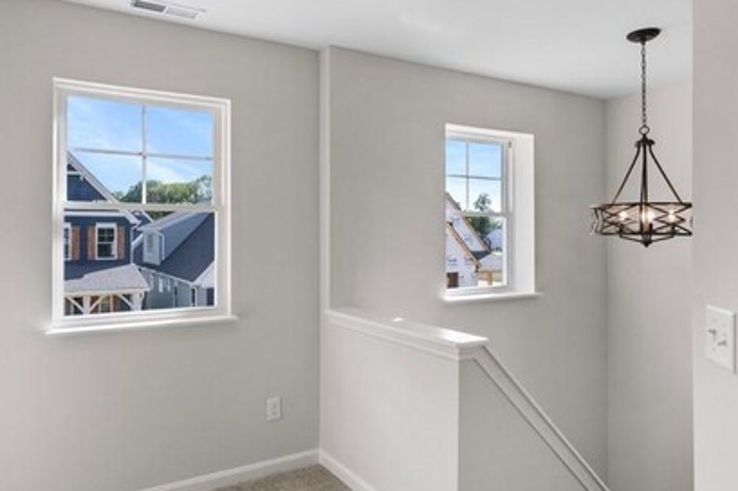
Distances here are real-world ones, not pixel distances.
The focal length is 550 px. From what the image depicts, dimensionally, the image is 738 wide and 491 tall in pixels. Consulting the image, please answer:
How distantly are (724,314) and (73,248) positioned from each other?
253cm

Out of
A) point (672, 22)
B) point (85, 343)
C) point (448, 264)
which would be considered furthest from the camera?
point (448, 264)

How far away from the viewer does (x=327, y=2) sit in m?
2.56

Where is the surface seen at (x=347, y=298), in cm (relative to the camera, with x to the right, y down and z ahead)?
(-13, 30, 319)

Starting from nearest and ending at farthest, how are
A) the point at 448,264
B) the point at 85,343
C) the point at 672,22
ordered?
the point at 85,343 < the point at 672,22 < the point at 448,264

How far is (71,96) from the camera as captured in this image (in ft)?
8.26

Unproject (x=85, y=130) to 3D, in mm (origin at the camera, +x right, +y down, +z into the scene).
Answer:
(-1378, -557, 2559)

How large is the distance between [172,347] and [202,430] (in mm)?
463

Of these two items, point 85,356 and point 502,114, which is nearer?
point 85,356

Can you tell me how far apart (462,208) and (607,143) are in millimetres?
1493

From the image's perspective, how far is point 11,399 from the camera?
232 centimetres

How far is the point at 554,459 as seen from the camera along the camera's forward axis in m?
2.53

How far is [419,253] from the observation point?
3.52 metres

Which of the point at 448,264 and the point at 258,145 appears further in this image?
the point at 448,264

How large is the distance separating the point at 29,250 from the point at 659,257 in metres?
4.12

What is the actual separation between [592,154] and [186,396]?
355 cm

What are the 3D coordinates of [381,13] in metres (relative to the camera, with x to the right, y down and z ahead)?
(0.06, -1.15, 2.72)

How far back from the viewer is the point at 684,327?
408cm

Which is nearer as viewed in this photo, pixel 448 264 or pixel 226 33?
pixel 226 33

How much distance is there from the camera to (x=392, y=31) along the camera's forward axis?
2956mm

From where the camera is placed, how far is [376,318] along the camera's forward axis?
2.82 metres

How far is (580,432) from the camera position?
4476 mm

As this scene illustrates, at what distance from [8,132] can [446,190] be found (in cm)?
259
